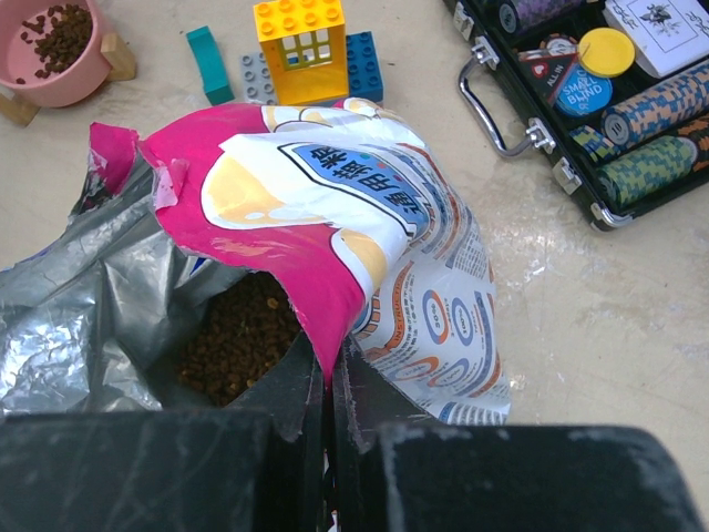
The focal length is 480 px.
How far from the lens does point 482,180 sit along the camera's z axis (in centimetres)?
45.7

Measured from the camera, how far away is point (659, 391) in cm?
40.8

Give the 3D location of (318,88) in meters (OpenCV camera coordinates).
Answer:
(-0.032, -0.155, 0.420)

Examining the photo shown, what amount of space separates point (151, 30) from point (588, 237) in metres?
0.494

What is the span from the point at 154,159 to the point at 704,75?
46.5 centimetres

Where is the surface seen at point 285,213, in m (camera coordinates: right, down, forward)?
(-0.021, -0.016, 0.145)

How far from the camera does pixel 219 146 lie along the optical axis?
0.162m

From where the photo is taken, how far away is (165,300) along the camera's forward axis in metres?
0.187

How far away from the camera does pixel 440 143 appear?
1.532 ft

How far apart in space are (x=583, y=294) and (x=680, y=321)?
83 mm

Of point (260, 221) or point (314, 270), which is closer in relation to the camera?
point (314, 270)

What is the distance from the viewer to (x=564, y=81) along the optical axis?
1.482 feet

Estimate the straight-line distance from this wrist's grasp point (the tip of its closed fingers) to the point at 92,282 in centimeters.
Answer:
10.5

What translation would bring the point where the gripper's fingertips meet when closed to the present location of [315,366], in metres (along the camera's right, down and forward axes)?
(0.000, -0.006, -0.040)

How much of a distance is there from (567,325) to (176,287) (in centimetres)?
35.0

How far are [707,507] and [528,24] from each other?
43.7cm

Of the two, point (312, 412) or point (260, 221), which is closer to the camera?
point (312, 412)

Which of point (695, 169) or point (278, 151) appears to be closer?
point (278, 151)

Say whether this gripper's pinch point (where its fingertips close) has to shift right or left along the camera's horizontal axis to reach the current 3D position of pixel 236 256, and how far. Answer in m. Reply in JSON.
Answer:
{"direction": "left", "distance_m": 0.022}

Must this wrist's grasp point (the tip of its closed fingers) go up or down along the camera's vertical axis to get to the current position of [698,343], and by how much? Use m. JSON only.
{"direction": "down", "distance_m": 0.037}

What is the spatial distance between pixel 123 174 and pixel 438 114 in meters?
0.363

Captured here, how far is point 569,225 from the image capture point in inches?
17.45

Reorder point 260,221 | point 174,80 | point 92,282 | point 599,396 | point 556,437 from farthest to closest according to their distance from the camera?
point 174,80 → point 599,396 → point 92,282 → point 260,221 → point 556,437

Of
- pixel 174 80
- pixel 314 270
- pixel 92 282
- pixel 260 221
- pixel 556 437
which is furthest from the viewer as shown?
pixel 174 80

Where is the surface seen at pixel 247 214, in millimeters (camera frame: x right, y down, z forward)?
(-32, -15, 144)

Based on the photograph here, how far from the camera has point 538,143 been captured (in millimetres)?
428

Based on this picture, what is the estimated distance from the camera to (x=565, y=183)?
422 millimetres
